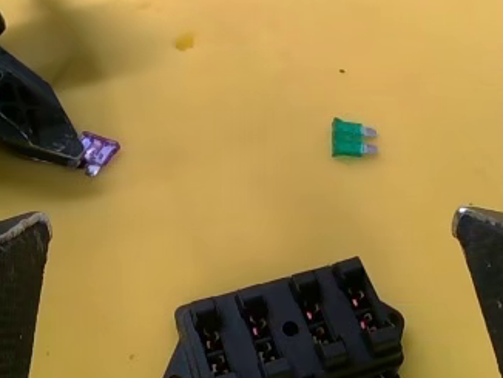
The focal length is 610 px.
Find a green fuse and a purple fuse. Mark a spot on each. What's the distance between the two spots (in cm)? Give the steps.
Green fuse: pixel (349, 135), depth: about 25.5 cm
Purple fuse: pixel (99, 150), depth: about 25.8 cm
Offset in the image plane: about 10.5 cm
Depth offset = 25.8 - 25.5 = 0.3 cm
Total distance = sqrt(offset in the image plane^2 + depth offset^2) = sqrt(10.5^2 + 0.3^2) = 10.5 cm
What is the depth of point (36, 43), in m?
0.302
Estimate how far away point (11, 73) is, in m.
0.242
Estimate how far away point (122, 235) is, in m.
0.232
